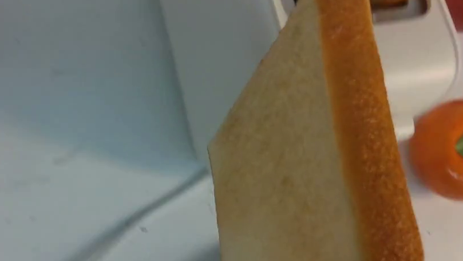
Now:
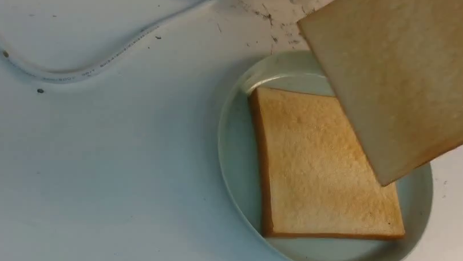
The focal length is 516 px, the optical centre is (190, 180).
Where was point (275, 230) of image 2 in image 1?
out of view
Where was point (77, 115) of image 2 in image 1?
out of view
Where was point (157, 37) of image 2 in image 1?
[142, 229]
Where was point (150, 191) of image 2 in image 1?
out of view
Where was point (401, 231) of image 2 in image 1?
out of view
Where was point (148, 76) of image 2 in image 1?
out of view
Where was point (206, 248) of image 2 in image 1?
out of view
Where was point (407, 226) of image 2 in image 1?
out of view
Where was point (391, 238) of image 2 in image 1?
out of view
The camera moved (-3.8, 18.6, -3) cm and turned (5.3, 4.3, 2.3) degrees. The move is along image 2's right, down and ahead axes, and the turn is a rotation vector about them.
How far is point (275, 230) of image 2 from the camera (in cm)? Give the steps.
Same point in image 1: out of view, so can't triangulate
Depth by eye ~ 35.8 cm
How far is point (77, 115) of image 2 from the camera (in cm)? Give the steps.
Same point in image 1: out of view, so can't triangulate
Depth by eye ~ 36.2 cm
